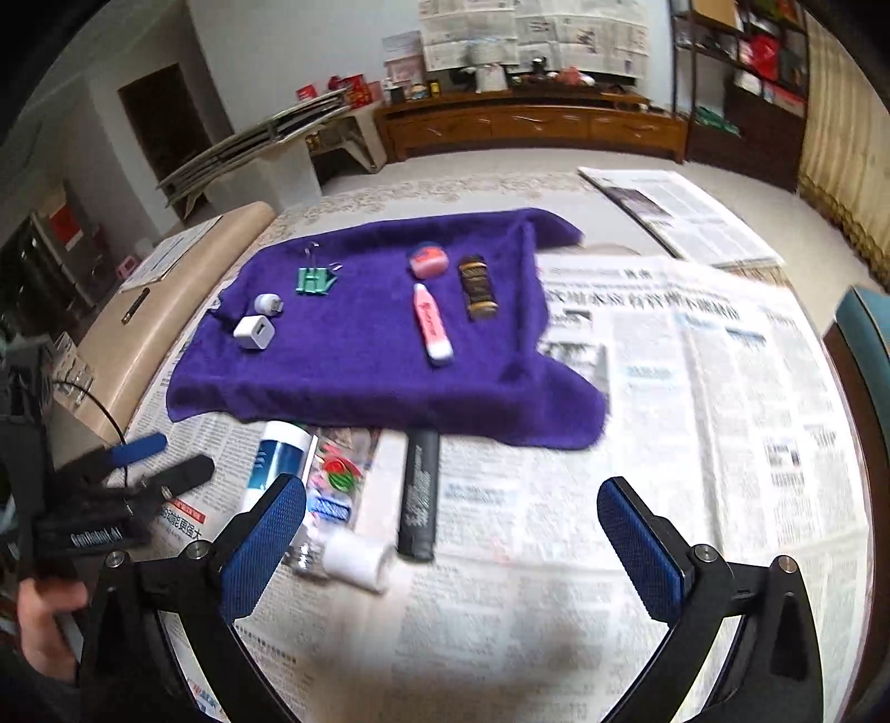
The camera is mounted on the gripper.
How wide is the black tube near (415, 545) from the gripper's point of view in cm? Leave out the unit.
2.0
Of the purple terry towel near (344, 360) and the black tube near (415, 545), which has the smaller depth?
black tube
